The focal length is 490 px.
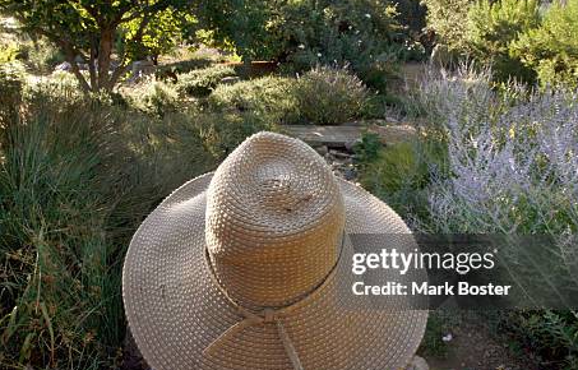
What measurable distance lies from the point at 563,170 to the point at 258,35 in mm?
7239

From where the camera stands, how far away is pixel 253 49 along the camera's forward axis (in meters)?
9.31

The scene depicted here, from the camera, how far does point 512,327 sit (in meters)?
2.73

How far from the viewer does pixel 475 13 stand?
13547 millimetres

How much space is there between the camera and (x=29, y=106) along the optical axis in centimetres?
433

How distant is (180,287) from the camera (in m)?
1.24

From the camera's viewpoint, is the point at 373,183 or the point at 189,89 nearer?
the point at 373,183

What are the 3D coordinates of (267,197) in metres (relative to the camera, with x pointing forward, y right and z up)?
(1.14, -0.05, -0.03)

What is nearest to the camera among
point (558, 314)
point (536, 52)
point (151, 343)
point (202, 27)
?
point (151, 343)

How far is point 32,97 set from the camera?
474 centimetres

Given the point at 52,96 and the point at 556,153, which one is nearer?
the point at 556,153

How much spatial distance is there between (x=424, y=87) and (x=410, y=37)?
15899 mm

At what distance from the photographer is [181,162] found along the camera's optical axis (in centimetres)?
430

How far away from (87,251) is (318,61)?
10040 mm

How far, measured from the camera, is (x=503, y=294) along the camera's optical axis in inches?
110

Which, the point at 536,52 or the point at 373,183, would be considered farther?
the point at 536,52

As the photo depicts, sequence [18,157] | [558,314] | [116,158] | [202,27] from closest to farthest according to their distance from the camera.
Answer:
[558,314] → [18,157] → [116,158] → [202,27]

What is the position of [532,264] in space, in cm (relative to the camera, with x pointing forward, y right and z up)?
(264, 129, -42)

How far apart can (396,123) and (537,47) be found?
4.36 meters

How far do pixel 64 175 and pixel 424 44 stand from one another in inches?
811

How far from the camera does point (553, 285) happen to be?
2.44m

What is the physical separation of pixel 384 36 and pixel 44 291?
14044 millimetres

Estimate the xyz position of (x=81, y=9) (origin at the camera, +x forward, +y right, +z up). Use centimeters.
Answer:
(799, -347, 293)
